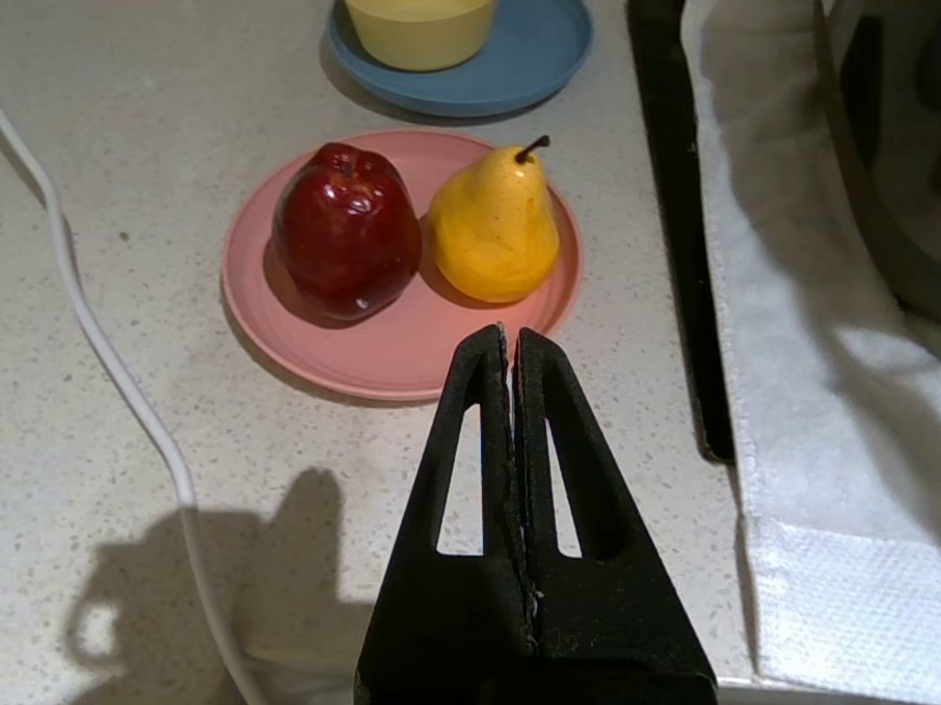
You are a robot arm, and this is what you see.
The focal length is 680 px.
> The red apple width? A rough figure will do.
7 cm
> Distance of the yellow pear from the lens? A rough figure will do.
33 cm
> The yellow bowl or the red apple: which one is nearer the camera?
The red apple
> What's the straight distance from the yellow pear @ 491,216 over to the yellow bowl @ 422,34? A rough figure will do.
21 cm
